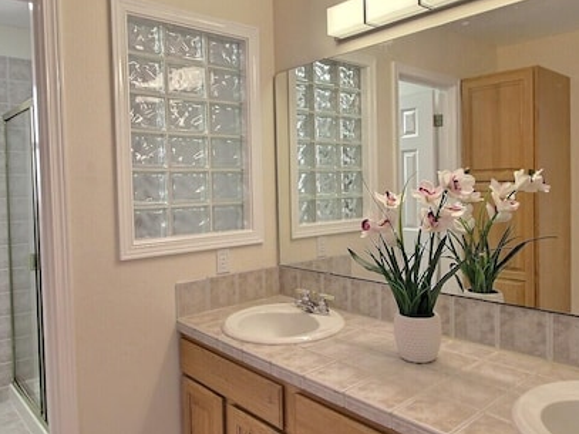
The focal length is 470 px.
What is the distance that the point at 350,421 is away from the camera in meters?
1.27

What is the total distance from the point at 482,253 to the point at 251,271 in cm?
104

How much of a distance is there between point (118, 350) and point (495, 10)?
1.77 metres

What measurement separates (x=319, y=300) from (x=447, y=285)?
53 centimetres

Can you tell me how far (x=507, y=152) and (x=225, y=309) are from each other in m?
1.28

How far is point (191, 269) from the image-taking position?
1998 millimetres

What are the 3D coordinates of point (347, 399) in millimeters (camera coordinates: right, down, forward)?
(149, 466, 1238)

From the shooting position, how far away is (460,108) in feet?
5.29

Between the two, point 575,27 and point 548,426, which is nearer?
point 548,426

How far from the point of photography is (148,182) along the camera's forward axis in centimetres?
190

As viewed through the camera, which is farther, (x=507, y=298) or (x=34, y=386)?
(x=34, y=386)

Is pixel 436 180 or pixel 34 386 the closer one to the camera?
pixel 436 180

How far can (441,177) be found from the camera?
140 cm

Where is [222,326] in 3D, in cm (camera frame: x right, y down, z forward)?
(-26, 42, 183)

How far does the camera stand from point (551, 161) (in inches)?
55.8

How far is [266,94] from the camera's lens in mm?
2205

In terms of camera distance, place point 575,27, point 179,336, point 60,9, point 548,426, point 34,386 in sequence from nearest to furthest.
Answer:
1. point 548,426
2. point 575,27
3. point 60,9
4. point 179,336
5. point 34,386

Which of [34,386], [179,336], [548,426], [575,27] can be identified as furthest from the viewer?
[34,386]

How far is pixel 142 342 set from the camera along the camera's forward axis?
1.87m

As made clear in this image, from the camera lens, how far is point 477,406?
3.80ft

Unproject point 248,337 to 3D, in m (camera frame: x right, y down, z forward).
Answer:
(-0.14, 0.42, 1.67)

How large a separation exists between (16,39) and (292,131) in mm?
2017

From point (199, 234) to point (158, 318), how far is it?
0.38 m
